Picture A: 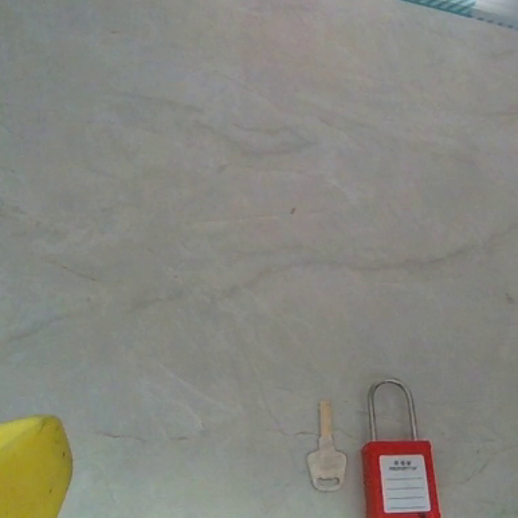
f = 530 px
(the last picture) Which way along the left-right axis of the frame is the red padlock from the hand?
Right
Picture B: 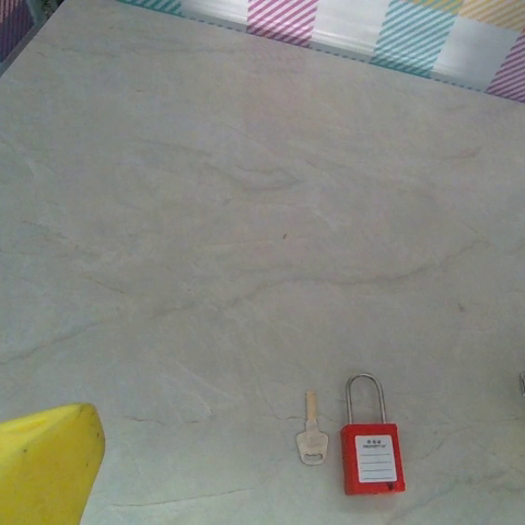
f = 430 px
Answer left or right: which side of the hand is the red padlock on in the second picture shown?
Right
